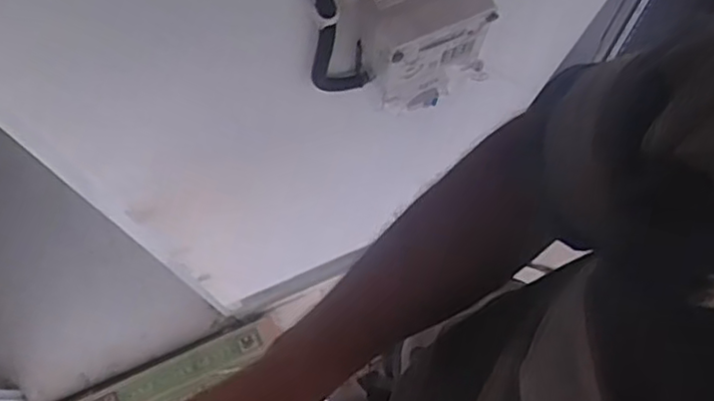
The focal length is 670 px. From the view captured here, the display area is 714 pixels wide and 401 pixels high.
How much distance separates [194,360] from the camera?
244.5 centimetres

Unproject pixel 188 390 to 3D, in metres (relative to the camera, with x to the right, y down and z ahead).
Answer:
(-0.608, 0.686, 2.432)

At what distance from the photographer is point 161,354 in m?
2.612

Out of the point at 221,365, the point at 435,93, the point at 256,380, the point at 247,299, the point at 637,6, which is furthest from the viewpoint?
the point at 221,365

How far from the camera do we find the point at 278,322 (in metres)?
2.599

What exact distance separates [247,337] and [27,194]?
36.78 inches

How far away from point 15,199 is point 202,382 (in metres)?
0.900

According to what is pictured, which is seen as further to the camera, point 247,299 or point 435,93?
point 247,299

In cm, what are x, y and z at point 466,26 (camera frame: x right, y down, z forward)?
(12.2, -19.6, 76.0)

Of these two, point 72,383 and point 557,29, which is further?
point 72,383

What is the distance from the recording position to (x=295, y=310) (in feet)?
8.689

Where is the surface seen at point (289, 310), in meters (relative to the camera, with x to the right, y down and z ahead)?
(-0.263, 0.427, 2.622)

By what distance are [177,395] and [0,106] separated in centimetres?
193.3

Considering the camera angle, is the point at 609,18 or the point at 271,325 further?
the point at 271,325

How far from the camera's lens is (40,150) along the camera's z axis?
2.552 feet

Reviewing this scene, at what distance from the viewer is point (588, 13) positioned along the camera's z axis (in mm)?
1106

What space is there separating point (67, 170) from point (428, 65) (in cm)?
47.6

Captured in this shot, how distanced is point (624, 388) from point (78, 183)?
0.822m

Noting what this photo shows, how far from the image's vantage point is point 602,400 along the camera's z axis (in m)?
0.237

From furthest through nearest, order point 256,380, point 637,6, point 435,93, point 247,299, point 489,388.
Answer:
point 247,299
point 637,6
point 435,93
point 256,380
point 489,388

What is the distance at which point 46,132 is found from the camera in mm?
741

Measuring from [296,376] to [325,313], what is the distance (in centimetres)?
4.4

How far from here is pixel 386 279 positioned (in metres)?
0.450
